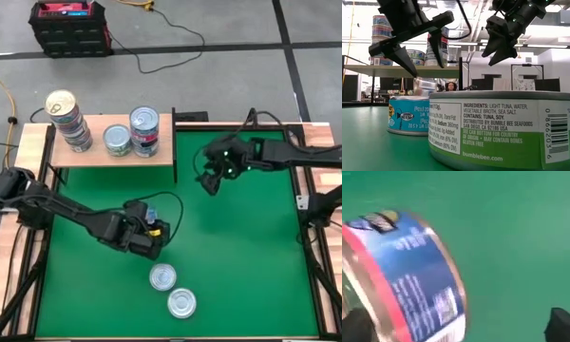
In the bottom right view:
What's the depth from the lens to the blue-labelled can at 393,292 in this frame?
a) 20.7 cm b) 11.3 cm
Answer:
b
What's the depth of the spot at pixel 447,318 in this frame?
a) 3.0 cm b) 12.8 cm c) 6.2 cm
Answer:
b
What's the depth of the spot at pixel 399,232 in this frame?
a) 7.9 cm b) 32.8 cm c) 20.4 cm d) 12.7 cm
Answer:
d
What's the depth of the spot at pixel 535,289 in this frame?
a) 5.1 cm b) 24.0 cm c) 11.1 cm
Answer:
b
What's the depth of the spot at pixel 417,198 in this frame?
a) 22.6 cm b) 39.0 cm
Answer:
a
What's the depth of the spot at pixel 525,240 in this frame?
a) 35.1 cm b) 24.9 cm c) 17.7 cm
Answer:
b
